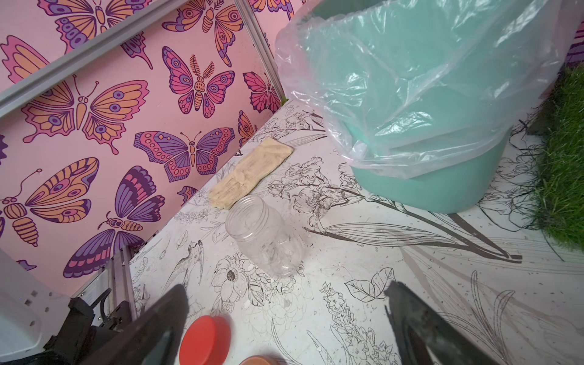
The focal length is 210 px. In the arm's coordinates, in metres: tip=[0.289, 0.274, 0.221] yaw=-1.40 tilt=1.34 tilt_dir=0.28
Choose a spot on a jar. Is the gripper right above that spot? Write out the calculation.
Jar: pixel (268, 241)
Spot straight below the gripper: below the picture
Error right in the picture ≈ -0.082 m
Error up in the picture ≈ 0.118 m
Picture right, in the arm's axes = (cos(yaw), sin(yaw)) = (cos(-1.40), sin(-1.40)) = (0.170, -0.985)
Picture up, in the arm's axes = (-sin(yaw), cos(yaw)) = (0.985, 0.170)
Move = error right × picture right + error up × picture up = -0.082 × (0.170, -0.985) + 0.118 × (0.985, 0.170) = (0.102, 0.101) m
Goal = tip + move = (0.289, 0.274) + (0.102, 0.101) = (0.391, 0.375) m
Distance to move = √(0.102² + 0.101²) = 0.144 m
Lined up (within 0.02 m)? 0.144 ≥ 0.02, so no
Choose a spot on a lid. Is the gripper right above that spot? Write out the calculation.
Lid: pixel (207, 336)
Spot straight below the gripper: below the picture
Error right in the picture ≈ -0.212 m
Error up in the picture ≈ 0.045 m
Picture right, in the arm's axes = (cos(yaw), sin(yaw)) = (cos(-1.40), sin(-1.40)) = (0.170, -0.985)
Picture up, in the arm's axes = (-sin(yaw), cos(yaw)) = (0.985, 0.170)
Move = error right × picture right + error up × picture up = -0.212 × (0.170, -0.985) + 0.045 × (0.985, 0.170) = (0.008, 0.216) m
Goal = tip + move = (0.289, 0.274) + (0.008, 0.216) = (0.297, 0.490) m
Distance to move = √(0.008² + 0.216²) = 0.216 m
Lined up (within 0.02 m)? 0.216 ≥ 0.02, so no
